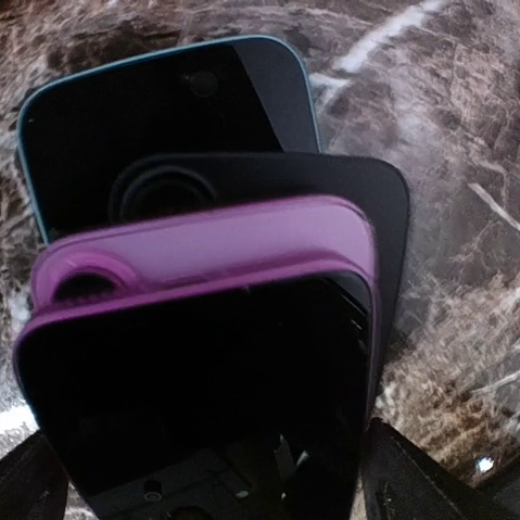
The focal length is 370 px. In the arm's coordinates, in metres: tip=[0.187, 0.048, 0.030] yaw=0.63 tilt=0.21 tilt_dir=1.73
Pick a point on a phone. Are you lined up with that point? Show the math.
Phone: pixel (203, 402)
Where the gripper would land: (216, 450)
Offset right in the image: about -0.004 m
Offset up in the image: about 0.030 m
Image right, in the arm's axes = (cos(yaw), sin(yaw)) = (cos(0.63), sin(0.63)) = (0.808, 0.589)
Image up, in the arm's axes = (-sin(yaw), cos(yaw)) = (-0.589, 0.808)
Move = offset right * image right + offset up * image up = -0.004 * (0.808, 0.589) + 0.030 * (-0.589, 0.808) = (-0.021, 0.022) m
Target = tip + move = (0.187, 0.048) + (-0.021, 0.022) = (0.166, 0.070) m
Length of the move = sqrt((-0.021)^2 + 0.022^2) = 0.030 m
Lined up (within 0.02 m)? 0.030 >= 0.02, so no
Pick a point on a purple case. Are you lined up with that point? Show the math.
Purple case: pixel (203, 244)
Where the gripper would land: (216, 450)
Offset right in the image: about -0.003 m
Offset up in the image: about 0.060 m
Image right, in the arm's axes = (cos(yaw), sin(yaw)) = (cos(0.63), sin(0.63)) = (0.808, 0.589)
Image up, in the arm's axes = (-sin(yaw), cos(yaw)) = (-0.589, 0.808)
Move = offset right * image right + offset up * image up = -0.003 * (0.808, 0.589) + 0.060 * (-0.589, 0.808) = (-0.038, 0.047) m
Target = tip + move = (0.187, 0.048) + (-0.038, 0.047) = (0.149, 0.095) m
Length of the move = sqrt((-0.038)^2 + 0.047^2) = 0.060 m
Lined up (within 0.02 m)? 0.060 >= 0.02, so no
